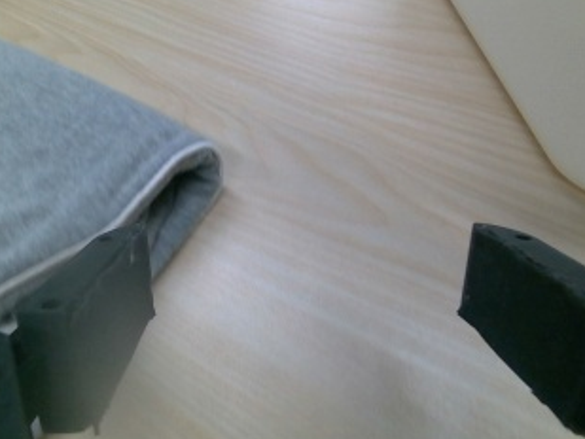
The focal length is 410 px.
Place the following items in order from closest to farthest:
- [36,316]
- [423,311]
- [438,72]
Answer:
[36,316] → [423,311] → [438,72]

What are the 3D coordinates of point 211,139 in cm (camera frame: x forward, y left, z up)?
(20.3, 4.1, 4.0)

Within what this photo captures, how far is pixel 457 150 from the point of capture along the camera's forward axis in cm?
19.4

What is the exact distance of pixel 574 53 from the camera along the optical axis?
0.736 ft

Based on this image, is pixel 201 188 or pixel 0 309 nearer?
pixel 0 309

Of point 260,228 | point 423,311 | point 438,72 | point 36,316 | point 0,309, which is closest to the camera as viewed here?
point 36,316

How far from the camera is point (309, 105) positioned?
0.21 meters

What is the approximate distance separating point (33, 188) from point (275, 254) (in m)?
0.10

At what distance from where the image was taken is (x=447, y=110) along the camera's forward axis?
20.7 centimetres

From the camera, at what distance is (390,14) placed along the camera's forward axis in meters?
0.25

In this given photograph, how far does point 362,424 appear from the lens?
0.445 feet

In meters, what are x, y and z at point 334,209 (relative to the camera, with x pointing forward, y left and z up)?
(0.180, -0.018, 0.004)

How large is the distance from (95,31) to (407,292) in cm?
24.5

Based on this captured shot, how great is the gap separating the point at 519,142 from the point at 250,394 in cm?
16.2

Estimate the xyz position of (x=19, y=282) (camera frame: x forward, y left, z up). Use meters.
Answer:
(0.130, 0.090, -0.021)

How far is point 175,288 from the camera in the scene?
0.16 m

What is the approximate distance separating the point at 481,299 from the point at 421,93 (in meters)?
0.15

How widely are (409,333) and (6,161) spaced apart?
6.91 inches

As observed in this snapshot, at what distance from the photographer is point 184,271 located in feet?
0.55

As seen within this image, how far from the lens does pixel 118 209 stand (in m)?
0.14

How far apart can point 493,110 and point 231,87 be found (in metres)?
0.13

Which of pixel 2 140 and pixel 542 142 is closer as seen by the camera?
pixel 2 140

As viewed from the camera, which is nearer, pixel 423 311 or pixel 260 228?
pixel 423 311
